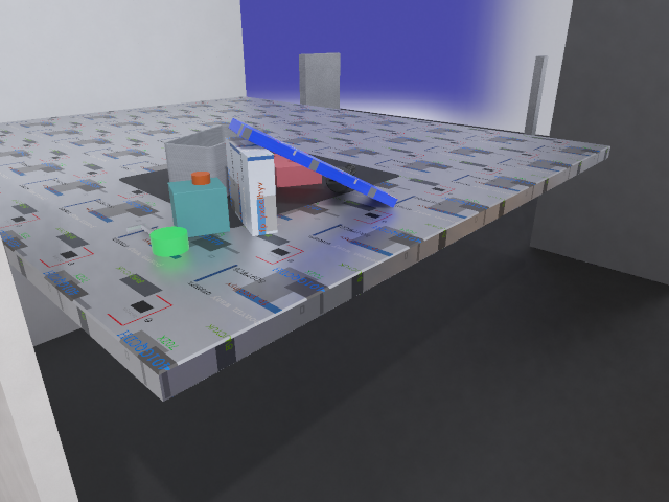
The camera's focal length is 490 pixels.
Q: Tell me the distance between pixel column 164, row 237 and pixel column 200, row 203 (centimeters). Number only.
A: 7
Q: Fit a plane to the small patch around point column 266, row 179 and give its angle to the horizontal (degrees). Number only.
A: 90
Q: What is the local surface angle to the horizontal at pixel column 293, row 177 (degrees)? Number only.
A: 90
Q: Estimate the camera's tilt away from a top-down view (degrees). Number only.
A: 66
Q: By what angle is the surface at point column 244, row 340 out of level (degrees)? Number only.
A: 90
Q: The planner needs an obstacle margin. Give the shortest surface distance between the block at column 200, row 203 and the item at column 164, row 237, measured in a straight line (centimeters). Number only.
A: 1
